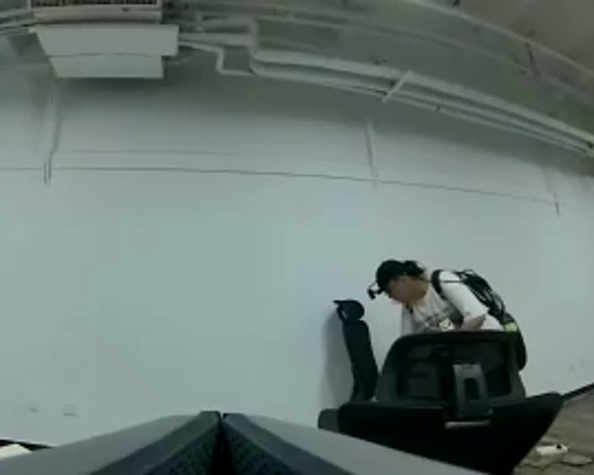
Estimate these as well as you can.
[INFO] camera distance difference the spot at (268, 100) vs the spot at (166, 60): 1.85 meters
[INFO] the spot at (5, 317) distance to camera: 7.62 meters
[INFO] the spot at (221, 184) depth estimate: 10.65 meters
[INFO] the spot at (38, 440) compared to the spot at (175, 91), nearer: the spot at (38, 440)
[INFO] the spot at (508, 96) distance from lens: 14.40 meters
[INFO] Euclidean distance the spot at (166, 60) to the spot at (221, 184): 4.72 meters
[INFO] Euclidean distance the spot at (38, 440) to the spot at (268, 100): 13.89 meters
